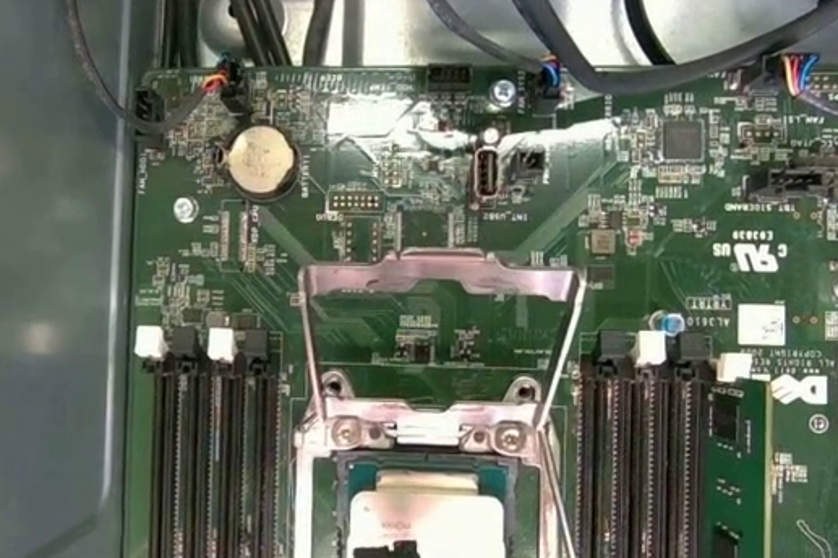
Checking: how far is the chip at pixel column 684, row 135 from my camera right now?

~7.3 inches.

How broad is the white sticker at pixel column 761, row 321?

~0.5 inches.

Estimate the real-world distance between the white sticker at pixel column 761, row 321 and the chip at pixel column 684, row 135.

~2.3 inches.

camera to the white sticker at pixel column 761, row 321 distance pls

~7.1 inches.

